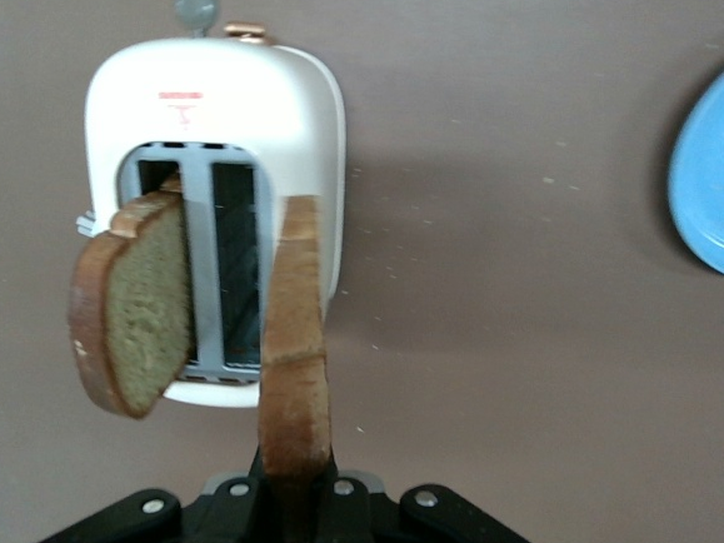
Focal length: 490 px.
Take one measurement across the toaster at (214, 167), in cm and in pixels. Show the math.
Real size ≈ 21.8 cm
Edges: (198, 403), (223, 37)
Apparent size = √((223 - 198)² + (403 - 37)²) = 367 px
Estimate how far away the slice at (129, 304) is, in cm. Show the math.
Real size ≈ 10.7 cm
Edges: (122, 208), (138, 416)
Apparent size = √((138 - 122)² + (416 - 208)²) = 209 px
Depth = focal length · real size / apparent size = 490 · 10.7 / 209 = 25.1 cm
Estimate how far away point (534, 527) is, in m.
0.532
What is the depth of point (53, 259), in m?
0.469
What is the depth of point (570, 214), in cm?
40.6
